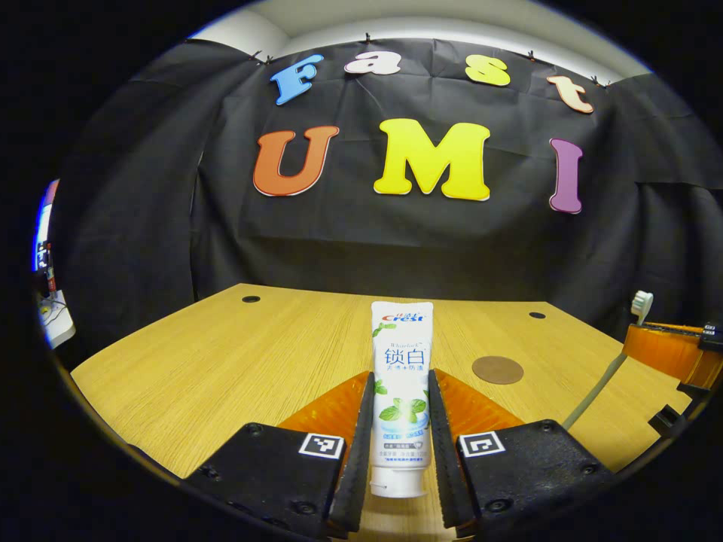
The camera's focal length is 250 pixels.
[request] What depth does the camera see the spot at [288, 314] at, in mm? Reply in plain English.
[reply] The spot at [288, 314] lies at roughly 540 mm from the camera.
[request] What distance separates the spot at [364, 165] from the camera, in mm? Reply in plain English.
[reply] The spot at [364, 165] has a depth from the camera of 638 mm.
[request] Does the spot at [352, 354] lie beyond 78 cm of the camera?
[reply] No
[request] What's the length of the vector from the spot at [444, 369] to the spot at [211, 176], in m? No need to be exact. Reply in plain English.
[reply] The segment joining the spot at [444, 369] and the spot at [211, 176] has a length of 0.93 m.
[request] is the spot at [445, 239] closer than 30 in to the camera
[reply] Yes
